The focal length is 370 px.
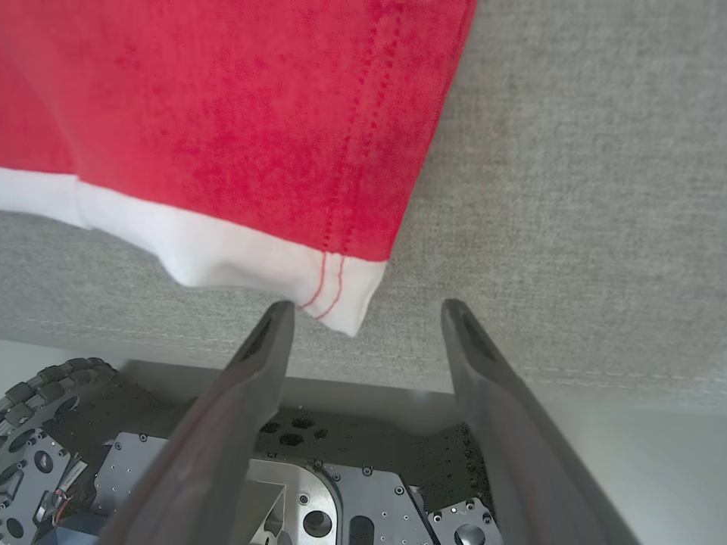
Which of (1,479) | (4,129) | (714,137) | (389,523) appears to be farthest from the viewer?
(1,479)

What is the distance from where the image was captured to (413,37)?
0.251ft

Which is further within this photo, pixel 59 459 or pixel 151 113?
pixel 59 459

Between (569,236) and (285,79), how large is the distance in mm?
77

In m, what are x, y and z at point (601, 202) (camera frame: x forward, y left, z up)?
(0.084, -0.056, 0.016)

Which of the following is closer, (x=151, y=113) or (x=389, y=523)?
(x=151, y=113)

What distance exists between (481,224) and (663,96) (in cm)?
4.6

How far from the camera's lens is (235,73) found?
0.086 m

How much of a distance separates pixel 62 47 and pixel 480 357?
0.123 m

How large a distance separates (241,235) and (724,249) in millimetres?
120

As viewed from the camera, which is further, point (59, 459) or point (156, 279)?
point (59, 459)

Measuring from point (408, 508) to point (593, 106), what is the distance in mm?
335

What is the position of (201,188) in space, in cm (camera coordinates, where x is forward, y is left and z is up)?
(9.4, 4.1, 2.1)

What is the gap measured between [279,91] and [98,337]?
0.127 m

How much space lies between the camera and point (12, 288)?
0.137 meters

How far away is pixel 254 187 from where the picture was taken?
3.67 inches

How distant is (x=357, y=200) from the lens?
92mm

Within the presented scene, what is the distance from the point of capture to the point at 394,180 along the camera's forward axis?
0.089 meters

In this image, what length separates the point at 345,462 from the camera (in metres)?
0.330

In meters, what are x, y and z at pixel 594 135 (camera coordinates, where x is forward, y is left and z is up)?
(0.079, -0.051, 0.030)

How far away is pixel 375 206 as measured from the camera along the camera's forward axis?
0.302 feet

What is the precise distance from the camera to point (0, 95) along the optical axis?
3.89 inches

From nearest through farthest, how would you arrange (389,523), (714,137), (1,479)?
(714,137)
(389,523)
(1,479)
